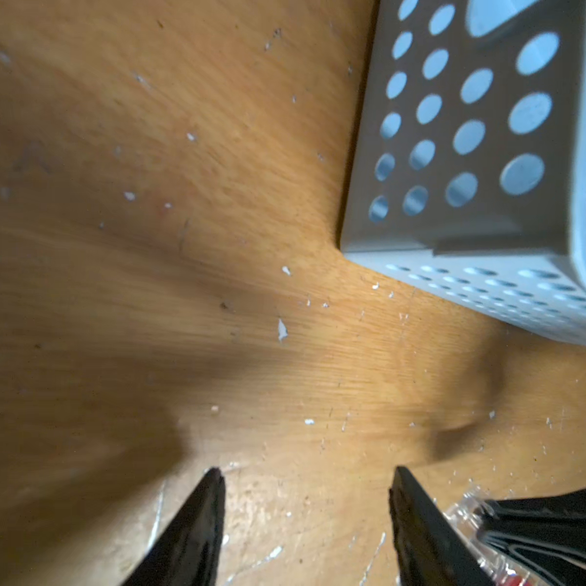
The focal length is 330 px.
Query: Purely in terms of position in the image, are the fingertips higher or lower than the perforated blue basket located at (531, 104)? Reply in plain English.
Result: The fingertips are lower in the image.
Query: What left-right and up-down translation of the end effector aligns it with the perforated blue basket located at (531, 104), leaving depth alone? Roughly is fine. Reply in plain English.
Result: To center the perforated blue basket on the tool axis, the gripper moves 6 cm to the right and 9 cm up.
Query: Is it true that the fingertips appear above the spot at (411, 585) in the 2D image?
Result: Yes.
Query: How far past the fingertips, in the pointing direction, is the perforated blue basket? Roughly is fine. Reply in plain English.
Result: The approach-axis offset between the TCP and the perforated blue basket is 3 cm.
